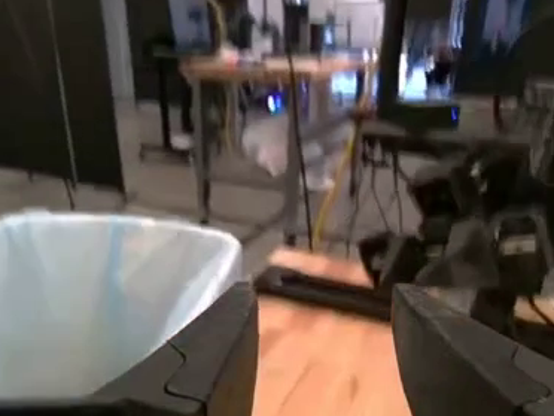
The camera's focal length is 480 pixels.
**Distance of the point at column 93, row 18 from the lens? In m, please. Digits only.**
3.181

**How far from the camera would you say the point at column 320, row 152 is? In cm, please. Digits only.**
330.4

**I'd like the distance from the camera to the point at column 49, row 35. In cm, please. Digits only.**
320.2

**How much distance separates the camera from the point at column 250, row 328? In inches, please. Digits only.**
3.4

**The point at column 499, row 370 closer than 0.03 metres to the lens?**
no

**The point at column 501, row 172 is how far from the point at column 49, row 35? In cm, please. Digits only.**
339.8

